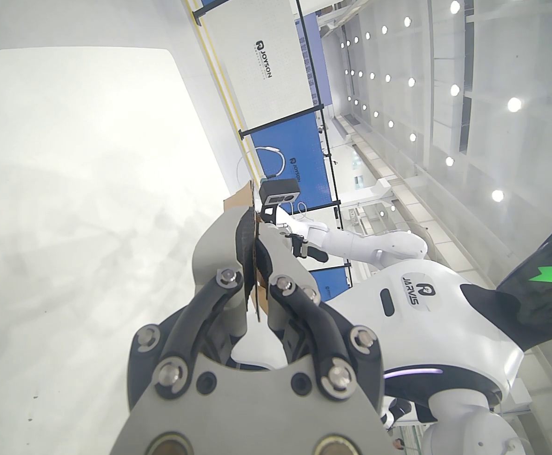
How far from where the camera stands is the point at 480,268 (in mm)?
4449

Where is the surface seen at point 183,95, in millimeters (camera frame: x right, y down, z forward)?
(-287, -411, 656)

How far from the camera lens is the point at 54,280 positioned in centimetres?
25.0

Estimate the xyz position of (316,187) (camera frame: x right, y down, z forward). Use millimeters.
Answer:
(621, -625, 3500)

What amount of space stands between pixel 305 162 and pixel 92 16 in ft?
8.859

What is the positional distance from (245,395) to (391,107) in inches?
293.18

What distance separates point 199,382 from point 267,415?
0.066 feet

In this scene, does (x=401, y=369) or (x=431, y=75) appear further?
(x=431, y=75)

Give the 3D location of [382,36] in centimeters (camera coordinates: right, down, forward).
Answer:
(257.6, -458.0, 522.0)

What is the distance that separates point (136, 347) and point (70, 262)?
1.039 feet

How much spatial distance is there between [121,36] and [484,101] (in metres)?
5.179

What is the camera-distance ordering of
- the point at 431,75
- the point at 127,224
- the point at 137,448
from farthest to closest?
the point at 431,75
the point at 127,224
the point at 137,448

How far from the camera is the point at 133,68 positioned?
0.456m

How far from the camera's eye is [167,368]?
5.7 centimetres

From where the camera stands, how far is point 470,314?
0.424 meters

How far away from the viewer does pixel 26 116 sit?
0.240 meters

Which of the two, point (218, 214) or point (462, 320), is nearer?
point (462, 320)

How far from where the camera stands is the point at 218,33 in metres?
2.476

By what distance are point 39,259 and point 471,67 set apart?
5644 mm

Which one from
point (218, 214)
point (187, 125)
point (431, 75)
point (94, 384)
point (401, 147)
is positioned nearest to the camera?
point (94, 384)

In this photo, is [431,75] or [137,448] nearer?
[137,448]

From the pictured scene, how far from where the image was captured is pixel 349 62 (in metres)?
6.355

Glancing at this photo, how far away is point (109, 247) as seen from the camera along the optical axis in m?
0.337
